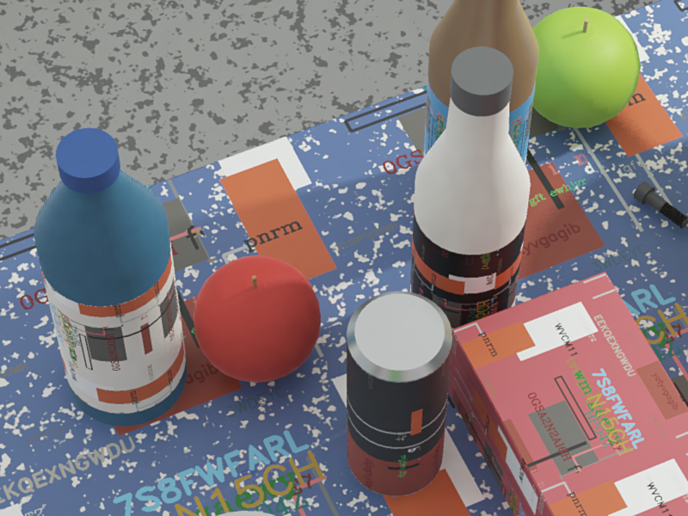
[request] Which one is less deep in the scene, the bolt at x=660, y=204 or the bottle at x=471, y=197? Use a full sentence.
[reply] Comparing how far the bolt at x=660, y=204 and the bottle at x=471, y=197 are from the camera, the nearer is the bottle.
[request] distance between the can at x=396, y=391 and the bottle at x=471, y=197? Round it. Use a full sentence.
[reply] Between the can at x=396, y=391 and the bottle at x=471, y=197, the distance is 11 cm.
[request] How far from the camera would you say the spot at pixel x=617, y=298 is? Round it. Use a full sentence.
[reply] The image puts the spot at pixel x=617, y=298 at a depth of 109 cm.
[request] Which is at less depth: the spot at pixel x=676, y=216 or the can at x=396, y=391? Use a full sentence.
[reply] Of the spot at pixel x=676, y=216 and the can at x=396, y=391, the lower depth value goes to the can at x=396, y=391.
